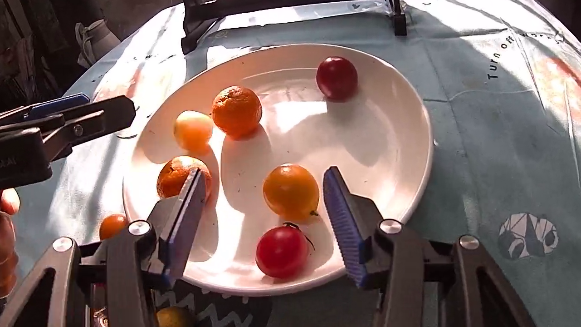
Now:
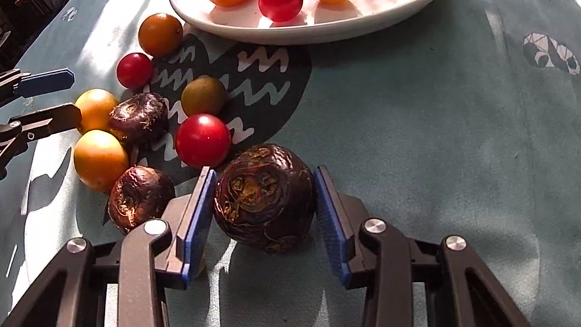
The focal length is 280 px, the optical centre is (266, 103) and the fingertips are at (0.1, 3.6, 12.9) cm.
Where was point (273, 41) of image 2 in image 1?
[237, 293]
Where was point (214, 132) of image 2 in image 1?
out of view
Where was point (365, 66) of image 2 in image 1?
[326, 297]
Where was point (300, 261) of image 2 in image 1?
out of view
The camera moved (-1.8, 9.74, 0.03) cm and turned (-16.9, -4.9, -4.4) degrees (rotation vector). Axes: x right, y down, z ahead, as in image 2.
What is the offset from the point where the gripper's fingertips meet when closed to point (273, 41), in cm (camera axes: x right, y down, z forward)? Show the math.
Same point in image 1: (237, 293)
Lens distortion: too large to triangulate
Depth by eye ≈ 16.0 cm
Right of the camera = (x - centre x) · depth / focal length = (273 - 266) · 16.0 / 280 = 0.4 cm
Down from the camera = (y - centre y) · depth / focal length = (41 - 103) · 16.0 / 280 = -3.5 cm
Offset = (right, down, depth) - fingertips = (0.4, -3.5, 16.0) - (0.1, 3.6, 12.9) = (0.3, -7.1, 3.1) cm
Between the fingers? no
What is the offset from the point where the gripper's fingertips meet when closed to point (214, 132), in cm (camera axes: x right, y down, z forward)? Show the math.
Same point in image 1: out of view, so can't triangulate
Depth by eye ≈ 14.0 cm
Right of the camera = (x - centre x) · depth / focal length = (214 - 266) · 14.0 / 280 = -2.6 cm
Down from the camera = (y - centre y) · depth / focal length = (132 - 103) · 14.0 / 280 = 1.4 cm
Offset = (right, down, depth) - fingertips = (-2.6, 1.4, 14.0) - (0.1, 3.6, 12.9) = (-2.7, -2.2, 1.1) cm
Between the fingers? no
